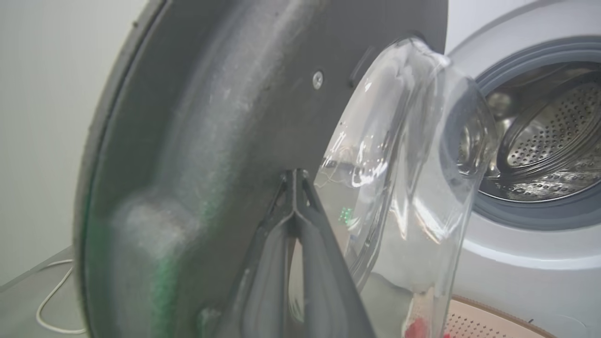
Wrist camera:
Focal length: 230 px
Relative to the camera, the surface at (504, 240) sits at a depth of 46.4cm.
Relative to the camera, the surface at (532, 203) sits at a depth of 43.4cm.
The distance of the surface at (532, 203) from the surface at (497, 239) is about 9.8cm.
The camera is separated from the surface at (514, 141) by 70.1cm.
